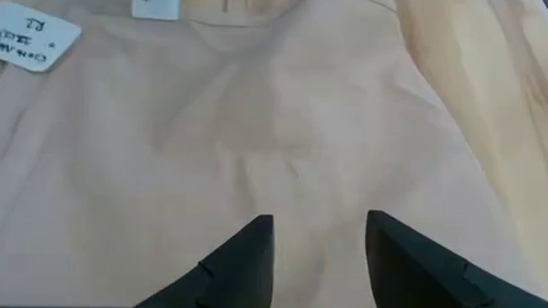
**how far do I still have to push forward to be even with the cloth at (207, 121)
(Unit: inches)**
4.0 in.

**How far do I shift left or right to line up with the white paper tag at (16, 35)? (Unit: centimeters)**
Approximately 15.5 cm to the left.

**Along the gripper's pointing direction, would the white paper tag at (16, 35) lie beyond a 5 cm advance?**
Yep

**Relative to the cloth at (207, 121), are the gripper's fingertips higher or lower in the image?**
The gripper's fingertips are lower in the image.

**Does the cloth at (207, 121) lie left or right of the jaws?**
The answer is left.

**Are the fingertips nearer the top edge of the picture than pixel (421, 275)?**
Yep.

